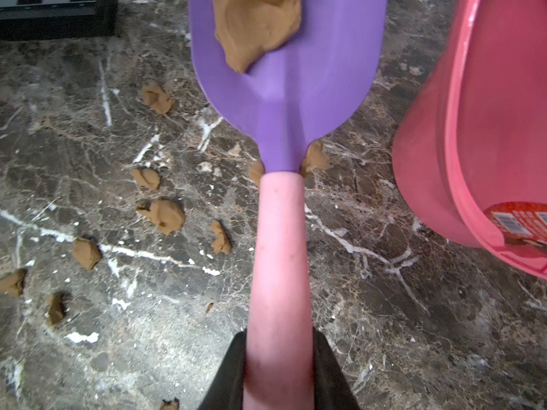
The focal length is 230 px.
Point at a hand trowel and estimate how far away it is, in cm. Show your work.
Pixel: (280, 248)
Opposite edges: (287, 41), (287, 391)
Size in the image = 391 - 41 = 350 px
True size ≈ 11.1 cm
Distance = focal length · true size / size in the image = 230 · 11.1 / 350 = 7.3 cm
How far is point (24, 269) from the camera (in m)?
0.234
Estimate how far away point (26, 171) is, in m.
0.255
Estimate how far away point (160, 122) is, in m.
0.260
